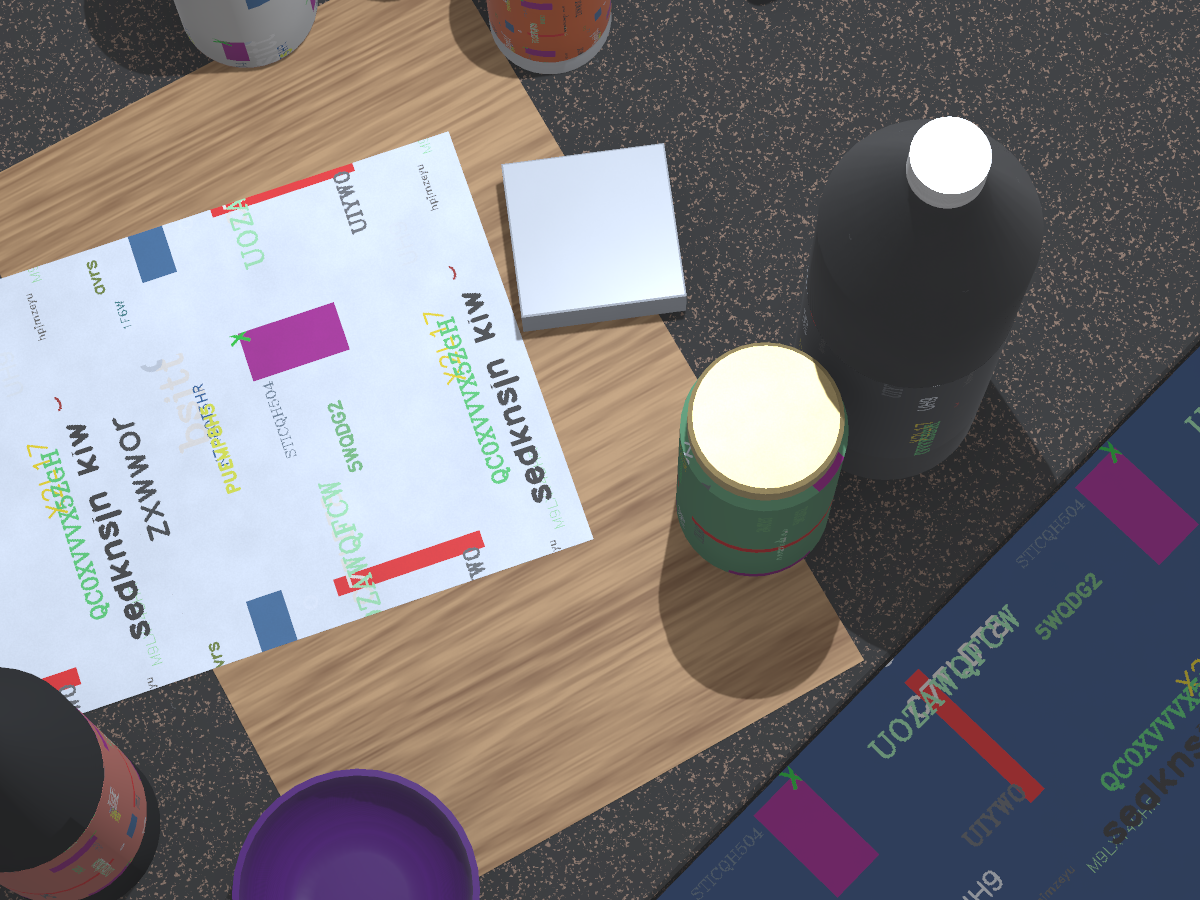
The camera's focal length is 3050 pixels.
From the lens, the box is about 1.41 meters away.
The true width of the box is 0.08 meters.
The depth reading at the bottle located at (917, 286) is 1.16 meters.
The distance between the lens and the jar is 1.25 meters.
